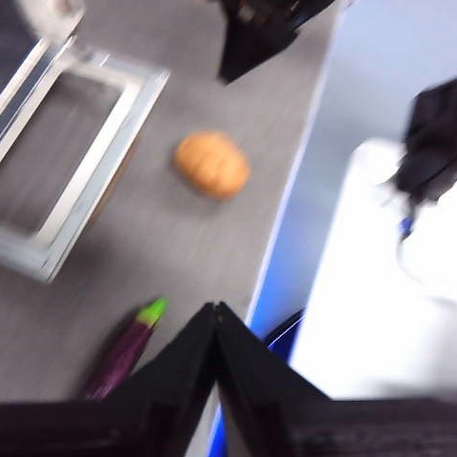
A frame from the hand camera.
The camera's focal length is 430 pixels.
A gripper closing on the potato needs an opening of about 3.6 in.
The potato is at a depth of 19.1 in.
